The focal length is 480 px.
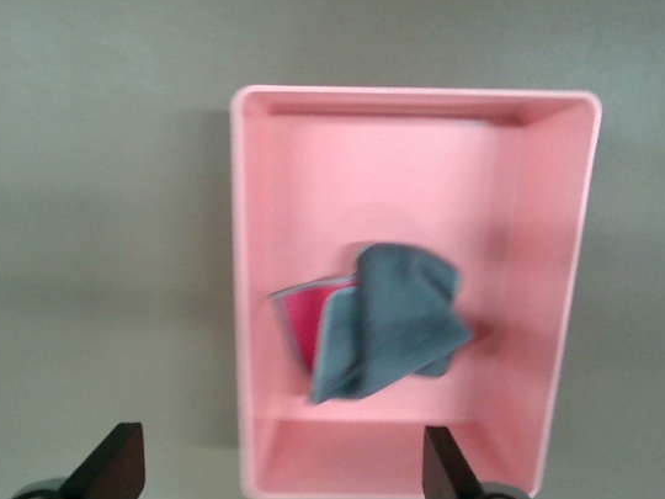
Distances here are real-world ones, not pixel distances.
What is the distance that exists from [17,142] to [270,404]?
33.1cm

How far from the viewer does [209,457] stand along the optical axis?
0.489m

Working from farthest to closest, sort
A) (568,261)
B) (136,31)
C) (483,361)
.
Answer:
1. (483,361)
2. (136,31)
3. (568,261)

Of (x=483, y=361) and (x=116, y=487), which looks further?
(x=483, y=361)

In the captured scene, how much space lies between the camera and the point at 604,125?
424mm

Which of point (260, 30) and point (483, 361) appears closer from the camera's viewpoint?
point (260, 30)

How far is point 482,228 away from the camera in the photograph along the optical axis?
0.443 m

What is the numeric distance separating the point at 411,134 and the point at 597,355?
0.288 metres

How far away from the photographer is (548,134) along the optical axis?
0.388 m

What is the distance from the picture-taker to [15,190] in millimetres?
420

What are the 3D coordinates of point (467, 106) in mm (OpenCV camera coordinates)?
(104, -111, 375)

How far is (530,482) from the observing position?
15.46 inches

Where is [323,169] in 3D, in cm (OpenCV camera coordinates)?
(-0.9, -7.1, 42.5)

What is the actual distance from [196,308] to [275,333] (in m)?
0.079

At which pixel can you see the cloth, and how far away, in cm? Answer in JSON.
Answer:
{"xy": [390, 320], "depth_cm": 41.4}

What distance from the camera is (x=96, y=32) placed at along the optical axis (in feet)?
1.291

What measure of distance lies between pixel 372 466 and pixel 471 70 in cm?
35.5

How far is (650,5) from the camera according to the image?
0.404m
